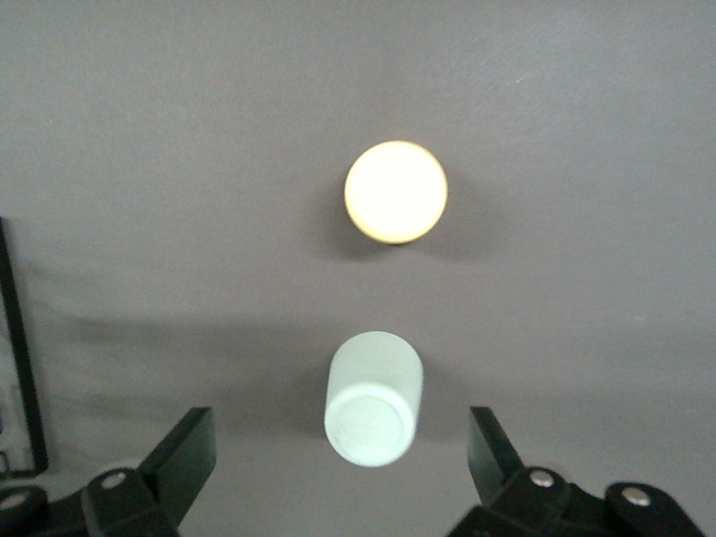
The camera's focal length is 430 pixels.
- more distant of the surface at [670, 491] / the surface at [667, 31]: the surface at [670, 491]
